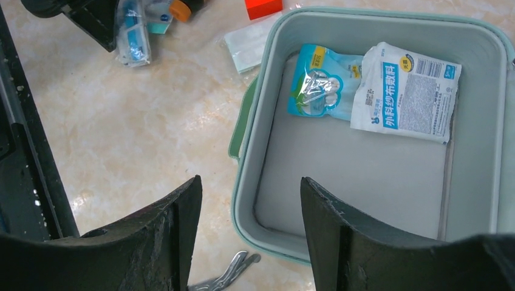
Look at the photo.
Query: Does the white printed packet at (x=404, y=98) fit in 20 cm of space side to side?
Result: yes
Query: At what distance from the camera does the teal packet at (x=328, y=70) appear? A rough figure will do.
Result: 31 cm
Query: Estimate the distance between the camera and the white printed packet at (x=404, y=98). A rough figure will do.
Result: 29 cm
